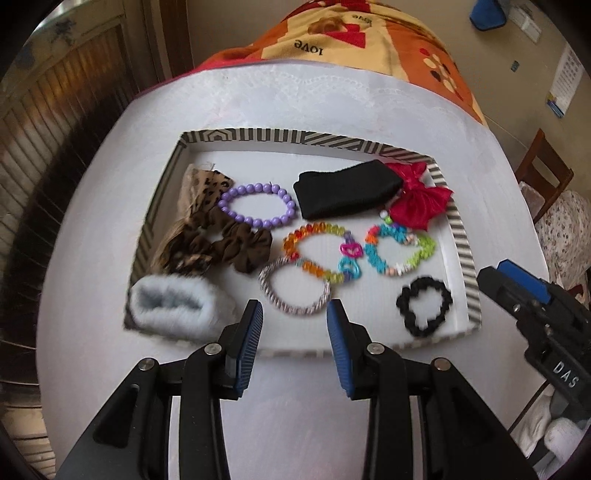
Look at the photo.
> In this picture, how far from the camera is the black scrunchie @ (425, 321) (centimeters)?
Maybe 19.7 cm.
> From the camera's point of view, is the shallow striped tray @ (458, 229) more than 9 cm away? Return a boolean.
True
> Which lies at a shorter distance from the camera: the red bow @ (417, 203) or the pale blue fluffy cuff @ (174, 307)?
Closer: the pale blue fluffy cuff
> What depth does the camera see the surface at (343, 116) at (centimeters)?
It's about 27.5 cm away.
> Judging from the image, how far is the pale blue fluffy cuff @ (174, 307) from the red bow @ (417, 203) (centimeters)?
They're about 26.0 cm apart.
